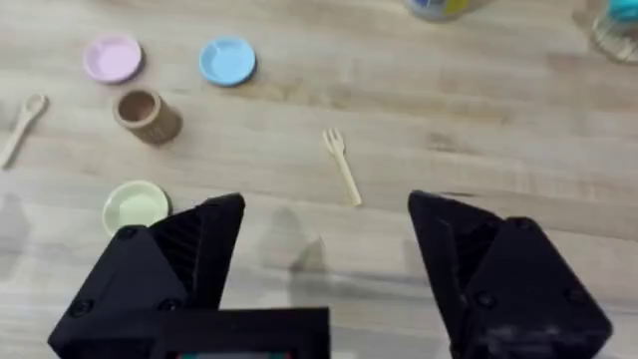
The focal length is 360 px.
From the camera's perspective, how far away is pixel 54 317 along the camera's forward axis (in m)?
0.424

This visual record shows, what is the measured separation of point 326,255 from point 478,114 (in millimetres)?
291

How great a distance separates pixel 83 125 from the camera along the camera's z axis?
0.494m

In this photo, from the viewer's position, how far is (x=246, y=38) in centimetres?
54.2

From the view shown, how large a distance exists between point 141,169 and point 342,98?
0.941 feet

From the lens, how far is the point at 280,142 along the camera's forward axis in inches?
19.44

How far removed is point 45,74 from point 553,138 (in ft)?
2.363

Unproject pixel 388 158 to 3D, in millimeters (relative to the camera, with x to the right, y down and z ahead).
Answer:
(88, -22, 492)

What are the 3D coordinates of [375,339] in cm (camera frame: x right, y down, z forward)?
(6.1, 19.4, 42.7)

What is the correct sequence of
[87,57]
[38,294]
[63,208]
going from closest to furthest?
[38,294] < [63,208] < [87,57]

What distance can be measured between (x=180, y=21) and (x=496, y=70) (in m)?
0.476

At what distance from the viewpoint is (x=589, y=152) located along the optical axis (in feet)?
1.650

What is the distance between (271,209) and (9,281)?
1.051 feet

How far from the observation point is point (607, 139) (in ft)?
1.671

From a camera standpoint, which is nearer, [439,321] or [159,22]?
[439,321]

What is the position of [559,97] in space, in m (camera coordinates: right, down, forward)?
(0.342, -0.112, 0.526)

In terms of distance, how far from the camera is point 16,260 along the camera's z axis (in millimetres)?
441

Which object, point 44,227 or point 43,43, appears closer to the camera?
point 44,227

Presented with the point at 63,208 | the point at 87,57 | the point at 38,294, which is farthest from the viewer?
the point at 87,57

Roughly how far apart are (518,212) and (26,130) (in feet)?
2.180

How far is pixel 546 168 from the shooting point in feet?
1.621

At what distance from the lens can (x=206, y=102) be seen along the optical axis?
509 millimetres

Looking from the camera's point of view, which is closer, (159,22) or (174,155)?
(174,155)
